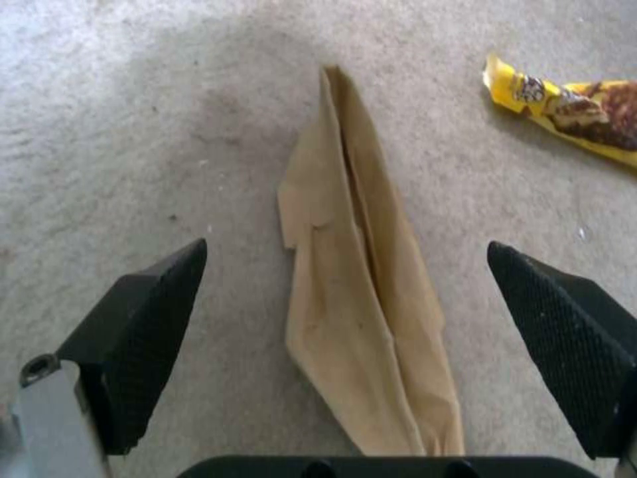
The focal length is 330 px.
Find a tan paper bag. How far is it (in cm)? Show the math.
Pixel: (365, 320)
Edges: (293, 278), (420, 256)
Apparent span = sqrt((420 - 293)^2 + (278 - 256)^2) = 129 px
Physical span: about 8.2 cm
Distance = focal length * physical span / apparent span = 330 * 8.2 / 129 = 21.0 cm
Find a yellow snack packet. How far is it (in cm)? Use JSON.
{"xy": [594, 115], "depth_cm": 29.6}
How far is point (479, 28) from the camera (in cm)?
39.4
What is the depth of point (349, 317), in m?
0.20
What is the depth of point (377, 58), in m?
0.33
